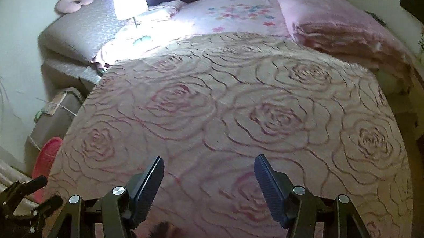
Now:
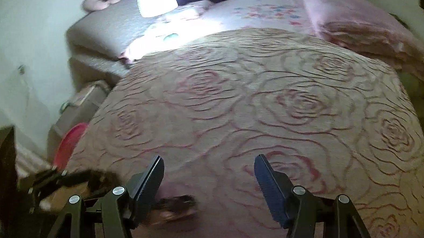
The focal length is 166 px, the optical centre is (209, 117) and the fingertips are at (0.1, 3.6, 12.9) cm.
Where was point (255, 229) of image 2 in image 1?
out of view
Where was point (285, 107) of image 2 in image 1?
[259, 124]
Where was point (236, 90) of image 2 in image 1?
[208, 106]
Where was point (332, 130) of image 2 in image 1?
[308, 145]
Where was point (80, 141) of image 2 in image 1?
[56, 161]
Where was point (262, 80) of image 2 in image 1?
[235, 93]
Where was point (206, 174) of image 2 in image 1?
[183, 198]
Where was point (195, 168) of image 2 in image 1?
[171, 192]
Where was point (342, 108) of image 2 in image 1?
[318, 122]
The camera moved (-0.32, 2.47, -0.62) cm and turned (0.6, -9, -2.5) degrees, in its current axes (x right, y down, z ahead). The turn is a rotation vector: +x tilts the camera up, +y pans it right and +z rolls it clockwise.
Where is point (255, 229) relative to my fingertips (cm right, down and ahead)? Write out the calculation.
Match in image 1: out of view, so can't triangulate
Depth ≈ 11.4 cm
Right of the camera ≈ 3.9 cm
Down from the camera ≈ 9.5 cm
From the fingertips = (right, down, depth) - fingertips = (3.9, 9.5, 11.4) - (0.1, 3.6, 12.9) = (3.8, 5.9, -1.5) cm
If I closed now, would that point be between the fingertips? no
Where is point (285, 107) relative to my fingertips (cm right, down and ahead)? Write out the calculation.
Match in image 1: (259, 124)
Lens distortion: small
With the camera's turn undone = (259, 124) rotated by (-0.6, 9, 2.5) degrees = (289, 129)
Shift in y = 129 - 107 = 22 px
Pixels from centre = 129 - 117 = 12 px
Depth = (focal length * move down - pixels from centre * move ahead) / shift = (166 * 2.47 - 12 * (-0.62)) / 22 = (410.02 - (-7.44)) / 22 = 417.46 / 22 = 19.0 cm
Right of the camera ≈ 9.4 cm
Down from the camera ≈ -1.3 cm
From the fingertips = (right, down, depth) - fingertips = (9.4, -1.3, 19.0) - (0.1, 3.6, 12.9) = (9.3, -4.9, 6.1) cm
If I closed now, would that point be between the fingertips? no
